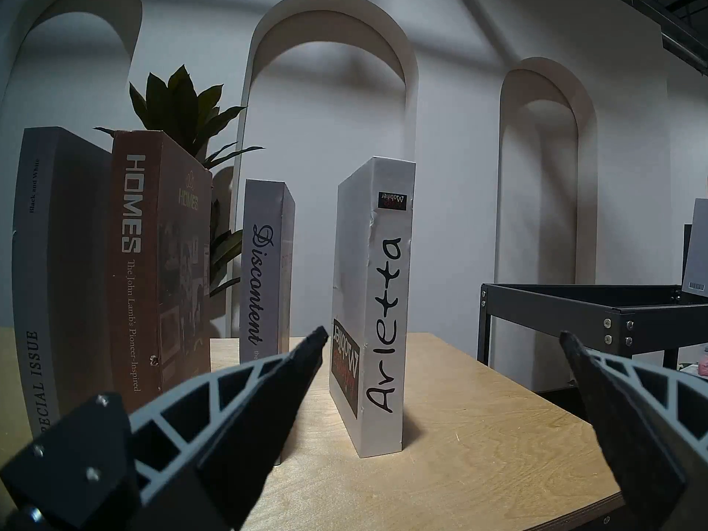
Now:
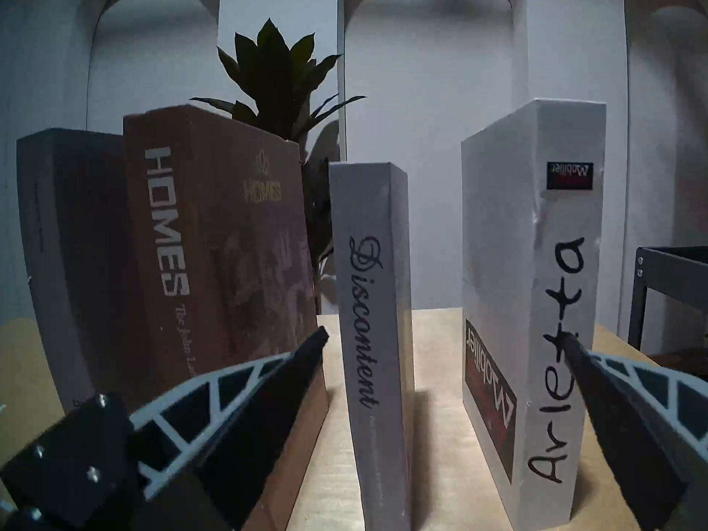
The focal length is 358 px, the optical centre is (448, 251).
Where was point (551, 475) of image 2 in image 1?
[384, 404]
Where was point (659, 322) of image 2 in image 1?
[529, 364]
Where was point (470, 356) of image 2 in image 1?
[334, 347]
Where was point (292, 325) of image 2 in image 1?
[193, 308]
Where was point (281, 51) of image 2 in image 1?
[189, 96]
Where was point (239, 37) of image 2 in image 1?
[152, 77]
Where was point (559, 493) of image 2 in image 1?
[390, 422]
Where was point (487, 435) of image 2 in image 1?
[342, 396]
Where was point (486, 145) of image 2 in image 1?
[351, 186]
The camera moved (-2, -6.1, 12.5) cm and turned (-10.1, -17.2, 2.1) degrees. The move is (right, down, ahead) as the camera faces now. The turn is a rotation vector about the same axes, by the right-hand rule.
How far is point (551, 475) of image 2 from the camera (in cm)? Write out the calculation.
Same point in image 1: (384, 404)
Lens distortion: too large to triangulate
Estimated depth: about 21.3 cm
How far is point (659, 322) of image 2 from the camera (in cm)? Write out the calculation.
Same point in image 1: (529, 364)
Lens distortion: too large to triangulate
Estimated depth: about 195.1 cm
